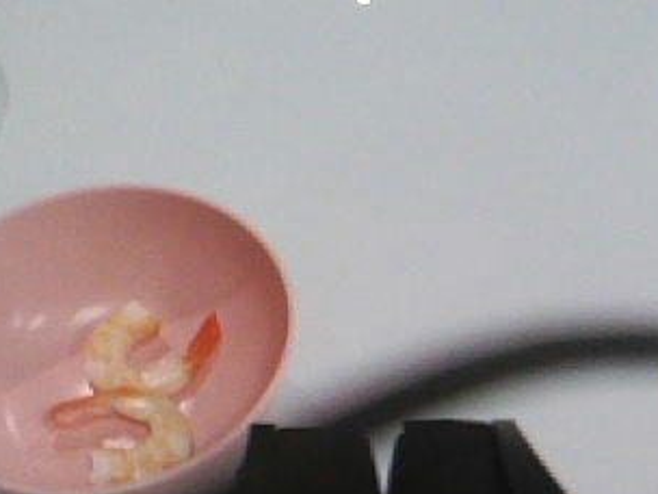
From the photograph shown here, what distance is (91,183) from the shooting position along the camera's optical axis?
497 millimetres

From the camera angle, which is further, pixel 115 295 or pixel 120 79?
pixel 120 79

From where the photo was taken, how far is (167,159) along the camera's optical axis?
507 millimetres

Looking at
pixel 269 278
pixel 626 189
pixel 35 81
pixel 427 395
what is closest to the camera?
pixel 269 278

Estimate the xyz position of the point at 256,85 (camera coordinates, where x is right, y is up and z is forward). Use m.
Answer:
(-0.037, 0.082, 0.542)

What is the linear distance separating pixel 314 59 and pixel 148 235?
0.175m

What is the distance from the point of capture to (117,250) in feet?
1.391

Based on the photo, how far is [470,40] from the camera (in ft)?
1.864

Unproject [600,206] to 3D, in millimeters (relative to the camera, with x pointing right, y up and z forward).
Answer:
(127, 19, 493)

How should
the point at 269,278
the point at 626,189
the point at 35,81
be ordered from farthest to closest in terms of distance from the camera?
the point at 35,81, the point at 626,189, the point at 269,278

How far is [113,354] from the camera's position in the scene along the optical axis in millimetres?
418

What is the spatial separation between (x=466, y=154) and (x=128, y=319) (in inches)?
7.27

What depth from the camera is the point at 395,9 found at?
0.584 metres

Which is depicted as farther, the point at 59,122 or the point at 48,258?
the point at 59,122

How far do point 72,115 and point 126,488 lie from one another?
246 millimetres

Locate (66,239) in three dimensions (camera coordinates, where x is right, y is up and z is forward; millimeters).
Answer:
(-102, 3, 417)

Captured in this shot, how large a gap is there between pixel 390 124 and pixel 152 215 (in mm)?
153

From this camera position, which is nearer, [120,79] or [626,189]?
[626,189]

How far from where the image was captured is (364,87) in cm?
54.2

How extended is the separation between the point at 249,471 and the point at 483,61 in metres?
0.477

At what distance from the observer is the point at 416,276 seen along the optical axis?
464 millimetres

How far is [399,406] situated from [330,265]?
76 millimetres

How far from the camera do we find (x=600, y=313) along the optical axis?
453mm
